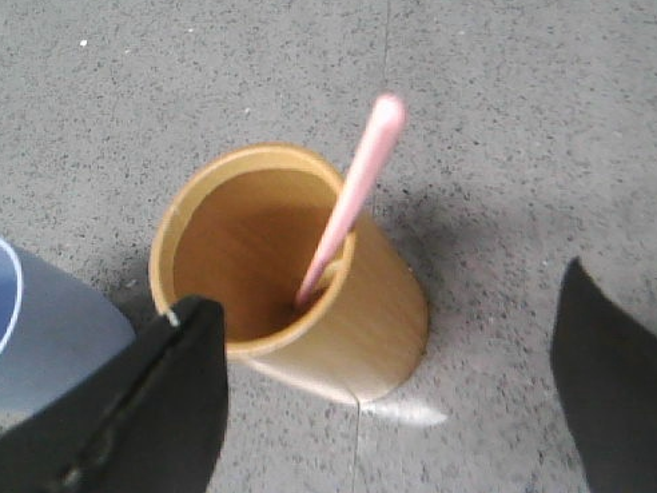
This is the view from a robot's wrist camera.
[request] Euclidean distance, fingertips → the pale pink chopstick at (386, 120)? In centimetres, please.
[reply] 6 centimetres
